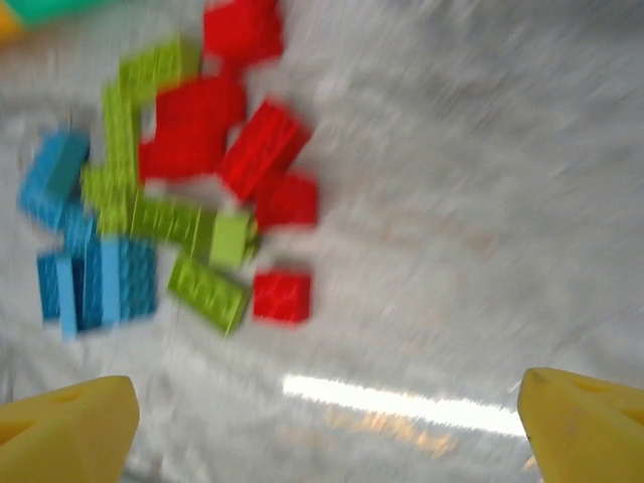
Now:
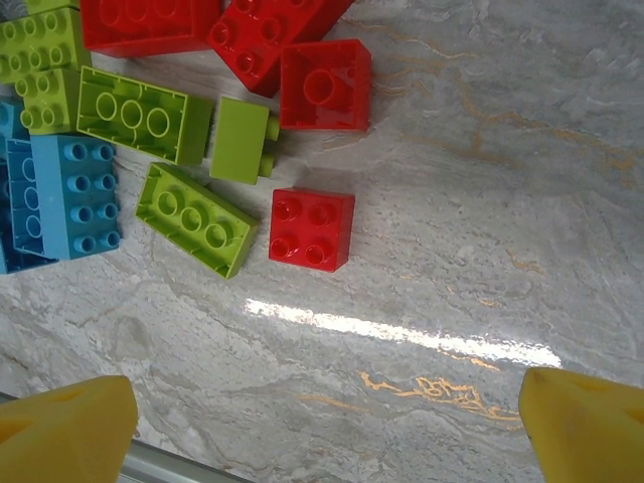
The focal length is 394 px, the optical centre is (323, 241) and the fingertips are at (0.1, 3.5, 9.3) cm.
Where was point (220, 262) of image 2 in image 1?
[222, 323]
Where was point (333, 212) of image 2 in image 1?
[296, 285]
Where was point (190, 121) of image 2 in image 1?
[201, 227]
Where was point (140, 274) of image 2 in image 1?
[168, 336]
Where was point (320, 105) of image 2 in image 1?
[283, 215]
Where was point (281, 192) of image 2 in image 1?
[260, 273]
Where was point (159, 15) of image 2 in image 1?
[185, 158]
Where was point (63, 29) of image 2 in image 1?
[128, 168]
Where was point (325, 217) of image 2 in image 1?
[291, 289]
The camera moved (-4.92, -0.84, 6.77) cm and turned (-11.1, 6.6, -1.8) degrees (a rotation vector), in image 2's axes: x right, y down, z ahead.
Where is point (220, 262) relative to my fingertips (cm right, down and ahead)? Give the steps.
Same point in image 1: (222, 323)
Lens distortion: small
Corrected for the turn = (222, 323) rotated by (11.1, -6.6, 1.8) degrees = (173, 243)
Shift in x = 173 - 220 = -47 px
Pixels from centre = 173 - 323 = -150 px
Depth = (focal length * move right - pixels from centre * move ahead) / shift = (394 * (-4.92) - (-150) * 6.77) / (-47) = (-1938.48 - (-1015.5)) / (-47) = -922.98 / (-47) = 19.6 cm
Right of the camera = (x - centre x) * depth / focal length = (220 - 323) * 19.6 / 394 = -5.1 cm
Down from the camera = (y - centre y) * depth / focal length = (262 - 241) * 19.6 / 394 = 1.0 cm
Offset = (right, down, depth) - fingertips = (-5.1, 1.0, 19.6) - (0.1, 3.5, 9.3) = (-5.2, -2.5, 10.3) cm
Between the fingers? no
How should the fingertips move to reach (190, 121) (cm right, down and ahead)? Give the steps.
Same point in image 1: (201, 227)
Lens distortion: small
Corrected for the turn = (201, 227) rotated by (11.1, -6.6, 1.8) degrees = (147, 142)
Shift in x = 147 - 190 = -43 px
Pixels from centre = 147 - 323 = -176 px
Depth = (focal length * move right - pixels from centre * move ahead) / shift = (394 * (-4.92) - (-176) * 6.77) / (-43) = (-1938.48 - (-1191.52)) / (-43) = -746.96 / (-43) = 17.4 cm
Right of the camera = (x - centre x) * depth / focal length = (190 - 323) * 17.4 / 394 = -5.9 cm
Down from the camera = (y - centre y) * depth / focal length = (121 - 241) * 17.4 / 394 = -5.3 cm
Offset = (right, down, depth) - fingertips = (-5.9, -5.3, 17.4) - (0.1, 3.5, 9.3) = (-6.0, -8.8, 8.1) cm
Between the fingers? no
